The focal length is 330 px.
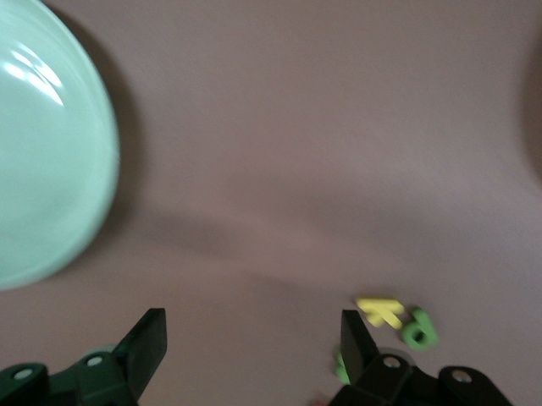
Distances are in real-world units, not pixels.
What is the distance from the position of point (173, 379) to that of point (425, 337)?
0.21 m

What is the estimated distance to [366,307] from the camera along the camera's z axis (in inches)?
10.06

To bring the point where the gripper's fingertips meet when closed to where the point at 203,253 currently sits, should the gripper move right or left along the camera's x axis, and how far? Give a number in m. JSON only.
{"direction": "left", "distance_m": 0.043}

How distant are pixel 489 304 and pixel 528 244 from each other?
5.8 cm

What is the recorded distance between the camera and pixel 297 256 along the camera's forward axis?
0.25 metres

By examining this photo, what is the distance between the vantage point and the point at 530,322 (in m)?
0.28

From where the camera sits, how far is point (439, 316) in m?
0.27

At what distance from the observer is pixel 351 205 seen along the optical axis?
0.25 meters

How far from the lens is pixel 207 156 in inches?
9.22

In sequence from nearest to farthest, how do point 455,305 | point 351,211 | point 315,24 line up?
point 315,24
point 351,211
point 455,305

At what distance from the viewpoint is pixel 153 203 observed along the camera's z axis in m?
0.24

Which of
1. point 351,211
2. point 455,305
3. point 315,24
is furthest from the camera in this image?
point 455,305

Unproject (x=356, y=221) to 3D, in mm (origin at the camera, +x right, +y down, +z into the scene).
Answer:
(63, 11, 249)

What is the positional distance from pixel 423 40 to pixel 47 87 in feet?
0.84

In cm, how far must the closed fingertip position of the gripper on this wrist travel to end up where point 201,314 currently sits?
10.7

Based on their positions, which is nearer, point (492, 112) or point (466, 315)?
point (492, 112)

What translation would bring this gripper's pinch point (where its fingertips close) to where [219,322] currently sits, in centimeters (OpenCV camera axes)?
(-3.3, 3.0, 9.6)

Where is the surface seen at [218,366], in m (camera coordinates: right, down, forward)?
(-0.046, 0.132, 0.268)

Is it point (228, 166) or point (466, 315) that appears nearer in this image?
point (228, 166)

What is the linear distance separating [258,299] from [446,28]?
0.24 meters

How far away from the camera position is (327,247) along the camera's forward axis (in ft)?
0.83

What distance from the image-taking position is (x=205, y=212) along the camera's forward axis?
242mm

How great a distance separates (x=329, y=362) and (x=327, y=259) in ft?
0.30

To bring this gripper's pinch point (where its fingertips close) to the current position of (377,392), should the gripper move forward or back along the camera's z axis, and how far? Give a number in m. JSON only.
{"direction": "back", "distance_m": 0.074}

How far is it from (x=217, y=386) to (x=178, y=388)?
0.03 m

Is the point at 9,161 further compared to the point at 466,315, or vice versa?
the point at 466,315

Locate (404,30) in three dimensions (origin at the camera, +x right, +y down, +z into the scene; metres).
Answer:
(0.090, -0.121, 0.224)
